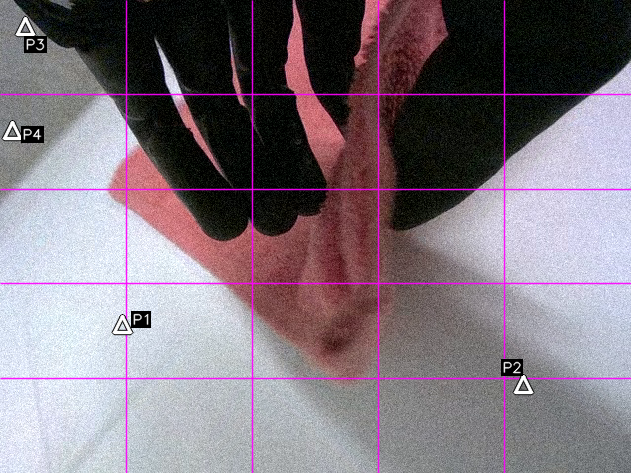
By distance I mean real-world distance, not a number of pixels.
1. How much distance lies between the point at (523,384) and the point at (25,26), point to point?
67.4 centimetres
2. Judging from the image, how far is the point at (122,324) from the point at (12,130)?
47.2 centimetres
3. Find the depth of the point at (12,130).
54.6 centimetres
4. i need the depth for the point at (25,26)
50.5 centimetres
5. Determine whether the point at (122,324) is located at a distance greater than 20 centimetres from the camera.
yes
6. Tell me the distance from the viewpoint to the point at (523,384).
13.0 centimetres
